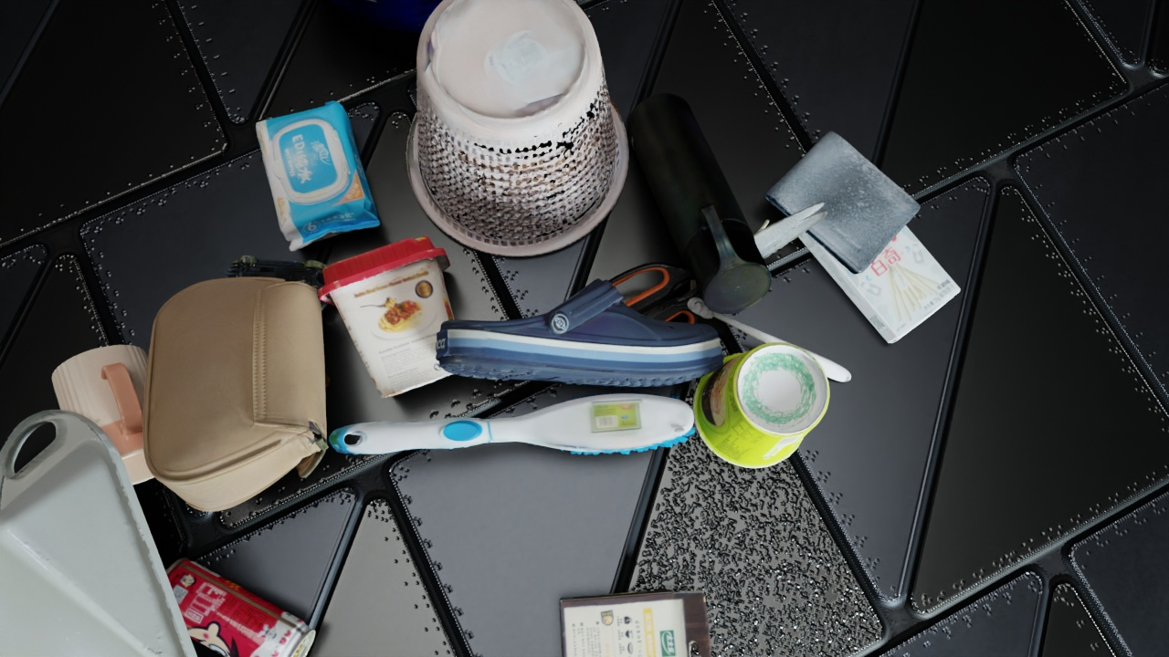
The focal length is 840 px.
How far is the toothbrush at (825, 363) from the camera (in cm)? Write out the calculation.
Edge pixels: (688, 301), (850, 379)
Actual size across the view: about 17.0 cm
Apparent size = sqrt((850 - 688)^2 + (379 - 301)^2) = 180 px
Distance from the camera = focal length * actual size / apparent size = 840 * 17.0 / 180 = 79.3 cm
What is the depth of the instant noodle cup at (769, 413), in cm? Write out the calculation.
Edge pixels: (692, 403), (829, 403)
Actual size across the view: about 12.1 cm
Apparent size = 829 - 692 = 137 px
Distance from the camera = focal length * actual size / apparent size = 840 * 12.1 / 137 = 74.2 cm
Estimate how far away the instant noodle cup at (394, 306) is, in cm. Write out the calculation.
Edge pixels: (373, 249), (422, 386)
Actual size across the view: about 13.3 cm
Apparent size = sqrt((422 - 373)^2 + (386 - 249)^2) = 145 px
Distance from the camera = focal length * actual size / apparent size = 840 * 13.3 / 145 = 77.0 cm
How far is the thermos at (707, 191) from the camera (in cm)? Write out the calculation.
Edge pixels: (644, 101), (748, 308)
Actual size across the view: about 20.9 cm
Apparent size = sqrt((748 - 644)^2 + (308 - 101)^2) = 232 px
Distance from the camera = focal length * actual size / apparent size = 840 * 20.9 / 232 = 75.7 cm
